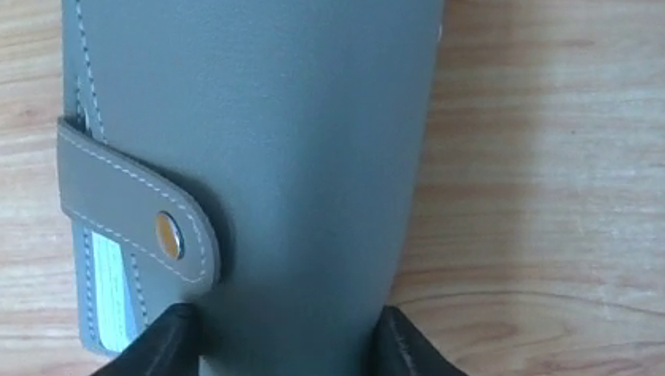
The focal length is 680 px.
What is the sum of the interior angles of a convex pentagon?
The interior angles of a convex pentagon sum to 540 degrees.
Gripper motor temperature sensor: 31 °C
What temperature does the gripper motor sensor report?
It reports 31 °C.
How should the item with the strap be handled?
It should be gripped gently yet securely around its body, without pulling on the strap or creasing the material.
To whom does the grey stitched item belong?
The photograph cannot show its owner.
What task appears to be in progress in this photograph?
The gripper appears to be picking up or positioning a grey wallet-like item on a wooden surface.
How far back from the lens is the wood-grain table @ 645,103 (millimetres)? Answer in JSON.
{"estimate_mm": 132}
